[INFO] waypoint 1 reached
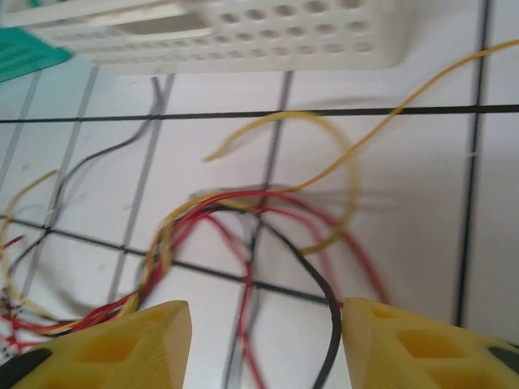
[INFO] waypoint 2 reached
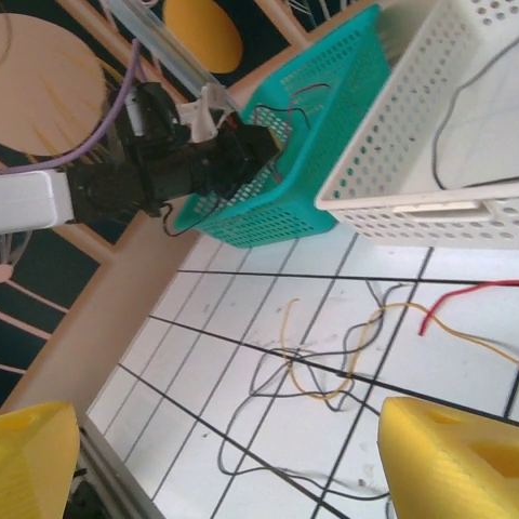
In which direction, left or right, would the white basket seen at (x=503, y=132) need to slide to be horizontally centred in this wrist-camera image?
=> Left.
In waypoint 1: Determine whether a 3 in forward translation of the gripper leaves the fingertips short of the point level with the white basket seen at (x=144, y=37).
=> Yes.
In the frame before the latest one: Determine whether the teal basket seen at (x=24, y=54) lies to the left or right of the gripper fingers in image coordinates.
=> Left.
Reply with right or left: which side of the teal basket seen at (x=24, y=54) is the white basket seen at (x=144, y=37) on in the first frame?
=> Right.
